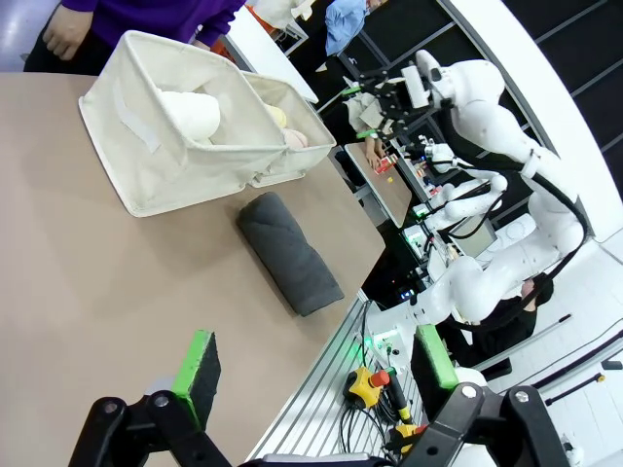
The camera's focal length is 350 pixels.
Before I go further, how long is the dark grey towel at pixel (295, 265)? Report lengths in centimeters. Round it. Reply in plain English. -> Somewhere around 20 cm.
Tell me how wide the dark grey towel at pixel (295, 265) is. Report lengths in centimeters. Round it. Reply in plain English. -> That'd be about 8 cm.
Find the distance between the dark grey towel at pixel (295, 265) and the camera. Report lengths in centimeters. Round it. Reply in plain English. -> I'd say 55 cm.
